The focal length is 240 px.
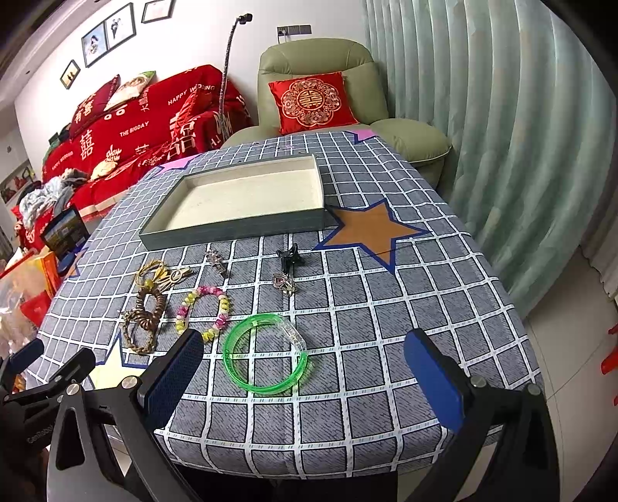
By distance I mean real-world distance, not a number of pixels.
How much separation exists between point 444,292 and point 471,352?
0.077m

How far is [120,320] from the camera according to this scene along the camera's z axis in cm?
24.4

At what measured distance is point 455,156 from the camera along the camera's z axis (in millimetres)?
768

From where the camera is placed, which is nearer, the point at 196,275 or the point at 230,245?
the point at 196,275

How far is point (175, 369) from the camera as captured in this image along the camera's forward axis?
0.249 feet

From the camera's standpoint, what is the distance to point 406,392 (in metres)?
0.167

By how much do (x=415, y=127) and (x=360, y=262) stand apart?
36.74 inches

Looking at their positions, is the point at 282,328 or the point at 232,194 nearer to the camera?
the point at 282,328

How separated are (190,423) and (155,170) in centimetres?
79.2

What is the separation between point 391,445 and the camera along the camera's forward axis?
0.446 feet

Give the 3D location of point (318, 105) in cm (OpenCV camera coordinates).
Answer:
(8.1, -81.5, 102.5)

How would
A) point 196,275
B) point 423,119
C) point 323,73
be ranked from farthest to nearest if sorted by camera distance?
point 323,73 > point 423,119 > point 196,275

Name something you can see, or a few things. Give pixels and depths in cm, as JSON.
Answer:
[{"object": "tray", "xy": [247, 228], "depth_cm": 31.0}]

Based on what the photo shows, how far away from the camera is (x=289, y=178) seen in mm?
439

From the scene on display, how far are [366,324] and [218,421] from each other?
16.4cm

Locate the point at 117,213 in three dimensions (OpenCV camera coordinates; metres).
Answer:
(-0.479, -0.131, 0.470)

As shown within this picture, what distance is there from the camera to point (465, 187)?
2.493 ft

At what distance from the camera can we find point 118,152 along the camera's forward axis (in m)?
1.350
